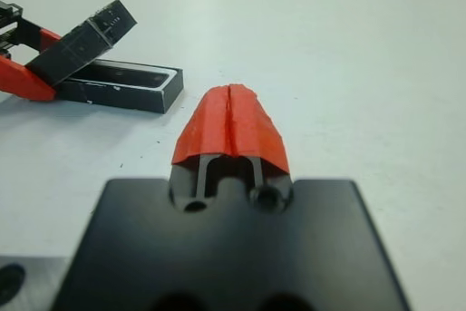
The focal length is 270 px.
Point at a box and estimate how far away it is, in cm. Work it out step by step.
Position in the image: (122, 98)
Endpoints: (69, 78), (180, 92)
Span in pixels = sqrt((180 - 69)**2 + (92 - 78)**2) = 112 px
Actual span ~ 9.5 cm
Depth = focal length * actual span / span in pixels = 270 * 9.5 / 112 = 22.9 cm
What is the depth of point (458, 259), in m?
0.138
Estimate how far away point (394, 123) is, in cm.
22.5
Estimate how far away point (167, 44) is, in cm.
34.8
